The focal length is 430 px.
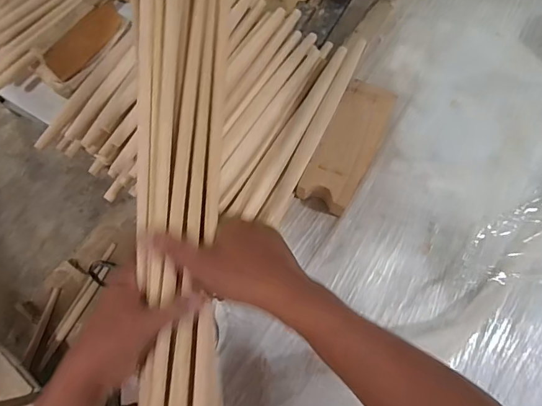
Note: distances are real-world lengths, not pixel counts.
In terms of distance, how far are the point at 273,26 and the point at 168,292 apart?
1.621ft

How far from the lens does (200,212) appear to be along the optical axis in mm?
418

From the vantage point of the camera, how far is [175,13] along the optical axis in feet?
1.359

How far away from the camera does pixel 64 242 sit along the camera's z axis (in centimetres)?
145.9

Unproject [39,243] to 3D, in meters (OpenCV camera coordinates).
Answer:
(-0.806, 0.142, 1.517)

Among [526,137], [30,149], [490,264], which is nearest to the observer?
[490,264]

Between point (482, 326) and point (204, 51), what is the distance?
53.5cm

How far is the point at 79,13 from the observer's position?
0.648 metres

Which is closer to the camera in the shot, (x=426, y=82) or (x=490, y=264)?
(x=490, y=264)

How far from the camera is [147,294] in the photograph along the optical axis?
41.4 centimetres

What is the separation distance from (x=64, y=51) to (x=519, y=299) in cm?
77.5

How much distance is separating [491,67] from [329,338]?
1.961 ft

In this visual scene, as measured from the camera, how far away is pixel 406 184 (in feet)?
2.288

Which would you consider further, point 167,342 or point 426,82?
point 426,82

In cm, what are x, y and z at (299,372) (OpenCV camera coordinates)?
(4.1, 24.1, 61.9)

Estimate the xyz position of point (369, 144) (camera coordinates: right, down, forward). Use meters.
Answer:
(0.153, -0.091, 0.672)

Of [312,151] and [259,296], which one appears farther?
[312,151]

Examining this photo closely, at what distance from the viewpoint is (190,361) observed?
0.404 meters

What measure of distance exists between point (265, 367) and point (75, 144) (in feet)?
1.498

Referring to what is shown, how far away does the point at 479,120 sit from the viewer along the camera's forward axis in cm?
71.4

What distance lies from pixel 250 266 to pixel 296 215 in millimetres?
313

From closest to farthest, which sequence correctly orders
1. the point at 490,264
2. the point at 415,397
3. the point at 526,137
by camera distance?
1. the point at 415,397
2. the point at 490,264
3. the point at 526,137

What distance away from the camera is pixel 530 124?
718 millimetres
